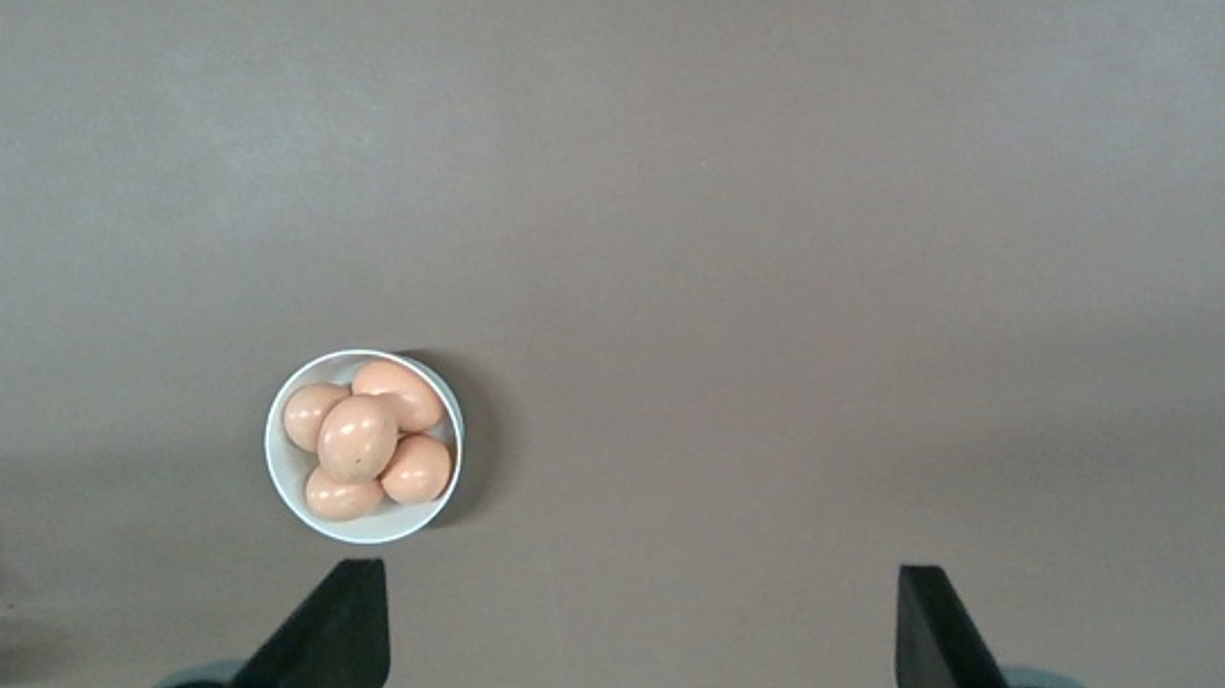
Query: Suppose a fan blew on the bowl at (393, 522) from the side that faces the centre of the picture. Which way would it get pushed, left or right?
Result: Left
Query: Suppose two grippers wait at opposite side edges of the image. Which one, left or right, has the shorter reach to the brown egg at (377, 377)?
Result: Left
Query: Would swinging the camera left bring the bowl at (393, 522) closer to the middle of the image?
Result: Yes
